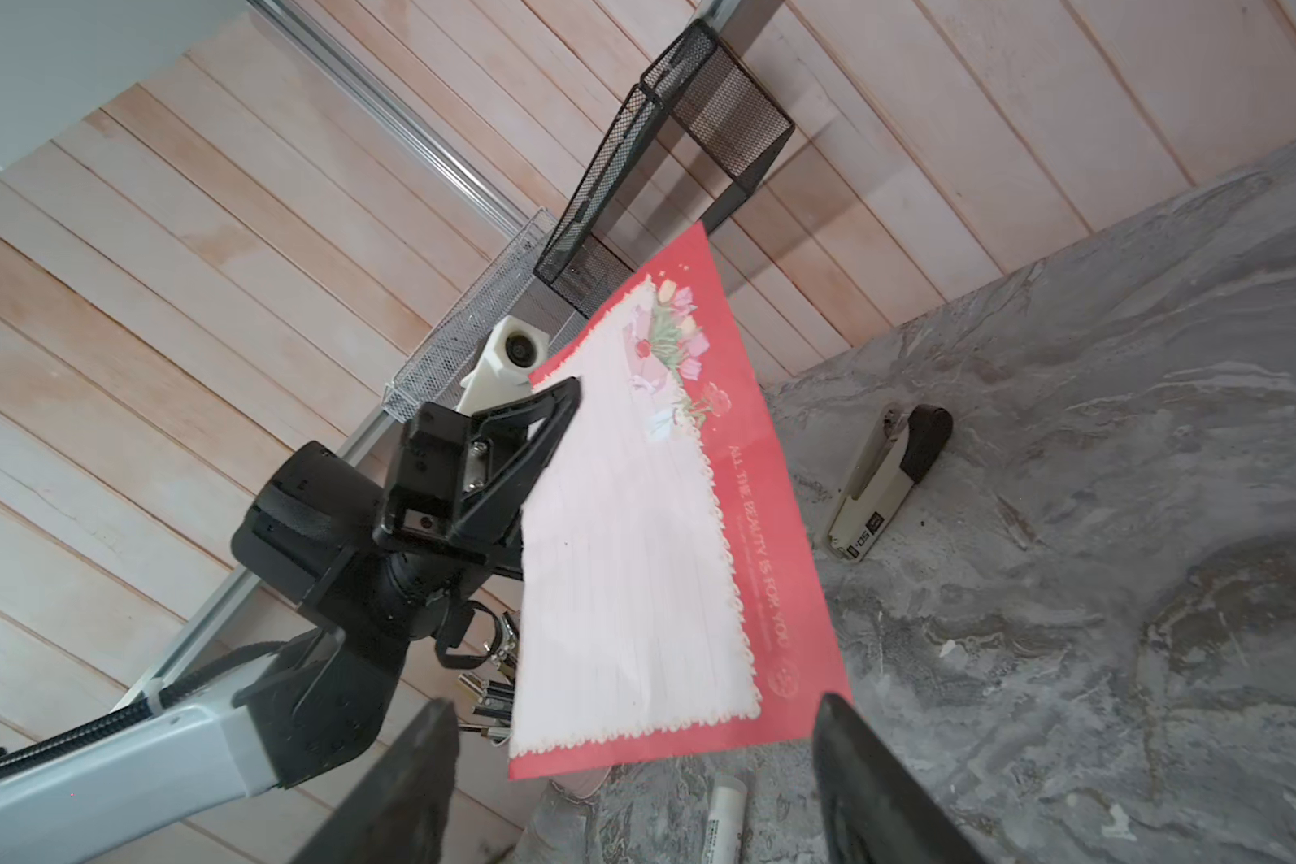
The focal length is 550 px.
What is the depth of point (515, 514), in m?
0.253
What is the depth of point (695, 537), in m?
0.167
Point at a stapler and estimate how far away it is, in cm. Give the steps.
Position in the image: (905, 441)
Edges: (833, 551), (927, 406)
Size in pixels = sqrt((927 - 833)^2 + (551 - 406)^2) = 173 px
True size: about 14.5 cm
Depth = focal length * true size / size in pixels = 550 * 14.5 / 173 = 46.1 cm
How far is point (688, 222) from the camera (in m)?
0.741
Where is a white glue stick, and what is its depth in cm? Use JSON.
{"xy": [726, 818], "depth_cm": 39.2}
